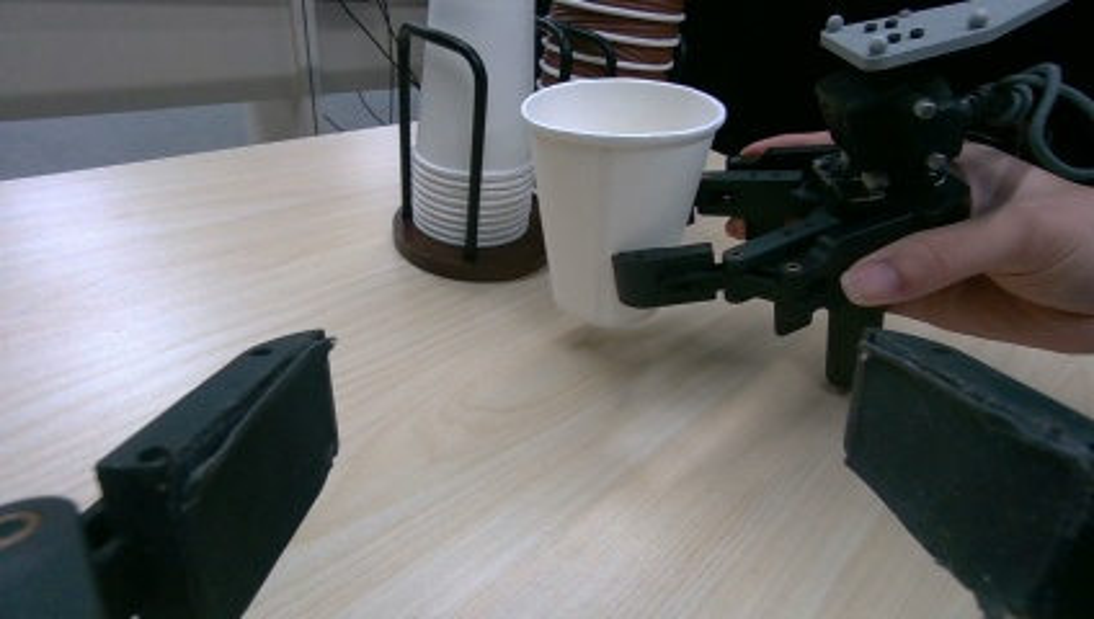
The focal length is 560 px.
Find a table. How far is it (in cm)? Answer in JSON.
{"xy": [259, 259], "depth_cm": 32.1}
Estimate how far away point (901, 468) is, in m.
0.081
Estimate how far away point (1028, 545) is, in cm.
6.2
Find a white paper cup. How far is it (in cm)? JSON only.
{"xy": [620, 194], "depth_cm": 22.3}
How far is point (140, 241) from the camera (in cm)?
32.0
